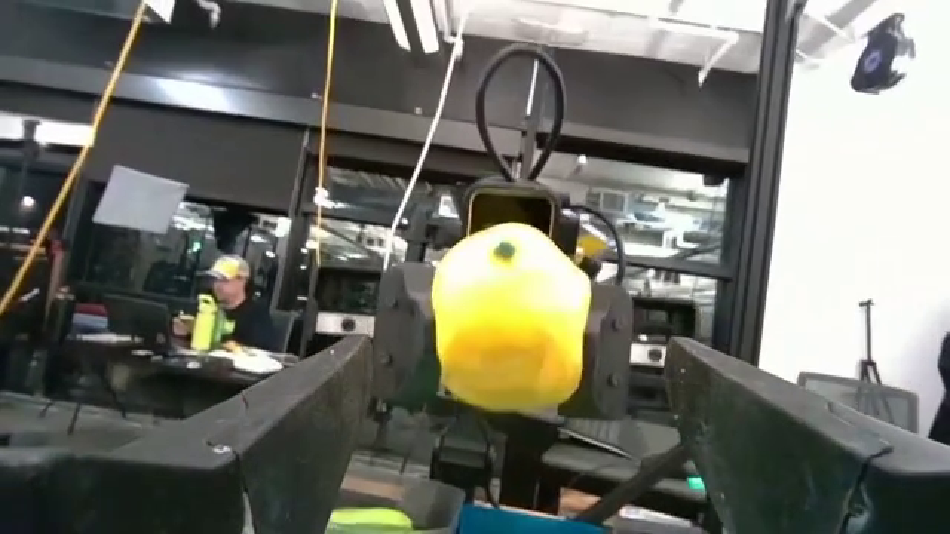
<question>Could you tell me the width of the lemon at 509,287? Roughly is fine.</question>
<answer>4 centimeters</answer>
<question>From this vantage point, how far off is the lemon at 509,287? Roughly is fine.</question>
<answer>13 centimeters</answer>
